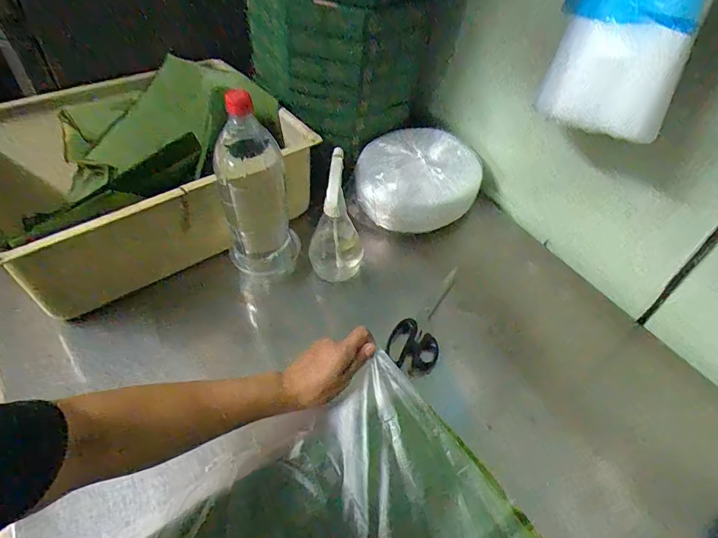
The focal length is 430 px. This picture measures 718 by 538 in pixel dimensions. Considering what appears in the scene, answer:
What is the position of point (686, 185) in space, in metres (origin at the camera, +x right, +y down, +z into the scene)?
(0.435, -0.111, 0.568)

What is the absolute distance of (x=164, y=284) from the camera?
2.281 ft

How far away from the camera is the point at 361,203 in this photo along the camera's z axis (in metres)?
0.769

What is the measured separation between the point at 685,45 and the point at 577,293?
0.414 meters

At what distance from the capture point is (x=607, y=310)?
2.398ft

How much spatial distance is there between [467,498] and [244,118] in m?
0.500

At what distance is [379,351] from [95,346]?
459mm

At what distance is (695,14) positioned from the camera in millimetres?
412

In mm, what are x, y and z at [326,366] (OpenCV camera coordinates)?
(-37, 110, 485)

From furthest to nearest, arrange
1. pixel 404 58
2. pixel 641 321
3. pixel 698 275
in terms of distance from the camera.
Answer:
1. pixel 404 58
2. pixel 641 321
3. pixel 698 275

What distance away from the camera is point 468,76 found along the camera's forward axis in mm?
820

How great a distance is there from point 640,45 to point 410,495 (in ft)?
1.724

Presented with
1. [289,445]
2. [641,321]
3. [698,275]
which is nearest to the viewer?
[289,445]

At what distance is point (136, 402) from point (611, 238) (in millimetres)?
720

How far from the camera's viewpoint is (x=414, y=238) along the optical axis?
30.43 inches

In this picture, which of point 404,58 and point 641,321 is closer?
point 641,321

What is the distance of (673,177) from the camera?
22.97 inches

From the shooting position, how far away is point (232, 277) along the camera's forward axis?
698 mm

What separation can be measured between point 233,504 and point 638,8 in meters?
0.658

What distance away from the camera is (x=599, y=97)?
49.9 centimetres

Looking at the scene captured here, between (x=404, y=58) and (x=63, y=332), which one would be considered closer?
(x=63, y=332)

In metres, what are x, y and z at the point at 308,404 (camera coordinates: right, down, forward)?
(-0.058, 0.154, 0.485)
